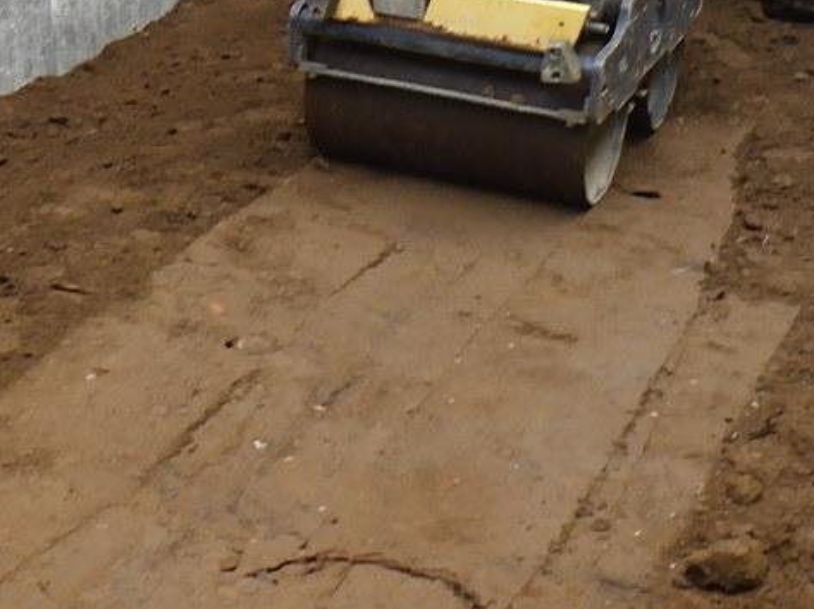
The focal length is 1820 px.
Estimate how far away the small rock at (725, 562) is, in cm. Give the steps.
Endpoints: (681, 569), (769, 563)
Physical span ≈ 17.8 cm
Span in the image = √((769 − 681)² + (569 − 563)²) = 88 px
Distance from the camera = focal length × physical span / span in the image = 1820 × 17.8 / 88 = 368.1 cm
